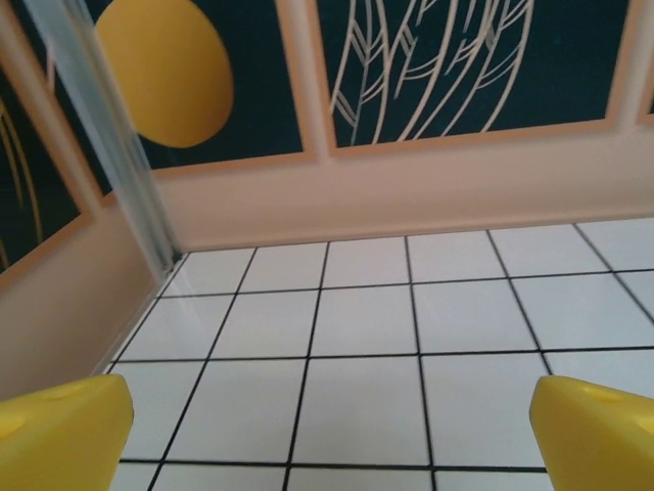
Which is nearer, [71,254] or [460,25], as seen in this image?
[460,25]

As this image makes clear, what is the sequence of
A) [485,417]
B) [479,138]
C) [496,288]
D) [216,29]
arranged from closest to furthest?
[485,417]
[496,288]
[216,29]
[479,138]

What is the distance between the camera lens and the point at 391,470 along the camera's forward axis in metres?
0.273

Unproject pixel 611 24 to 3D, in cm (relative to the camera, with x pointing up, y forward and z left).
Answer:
(22.6, 40.4, -28.9)

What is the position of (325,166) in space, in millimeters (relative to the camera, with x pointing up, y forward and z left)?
(105, 523, -1)

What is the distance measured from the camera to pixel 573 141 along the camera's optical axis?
0.469 metres

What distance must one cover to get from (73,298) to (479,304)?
0.434m

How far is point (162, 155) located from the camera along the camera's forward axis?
542 millimetres

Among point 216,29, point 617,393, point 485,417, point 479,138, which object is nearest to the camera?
point 617,393

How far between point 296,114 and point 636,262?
1.320 ft

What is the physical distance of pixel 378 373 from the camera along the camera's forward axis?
343 mm

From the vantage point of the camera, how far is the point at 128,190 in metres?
0.539

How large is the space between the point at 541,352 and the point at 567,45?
31.9cm

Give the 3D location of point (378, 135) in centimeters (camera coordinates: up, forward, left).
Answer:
(13.7, 49.3, -6.5)

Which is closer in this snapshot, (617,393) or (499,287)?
(617,393)

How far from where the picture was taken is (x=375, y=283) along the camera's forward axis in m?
0.446

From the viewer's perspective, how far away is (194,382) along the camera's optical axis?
368 millimetres

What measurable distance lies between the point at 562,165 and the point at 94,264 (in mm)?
577

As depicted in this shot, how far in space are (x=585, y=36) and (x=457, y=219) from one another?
9.39 inches

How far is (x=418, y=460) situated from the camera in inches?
10.86

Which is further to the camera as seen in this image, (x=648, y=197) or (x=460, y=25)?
(x=648, y=197)

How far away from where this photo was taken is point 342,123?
49.0 cm

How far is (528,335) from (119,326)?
46.3 centimetres
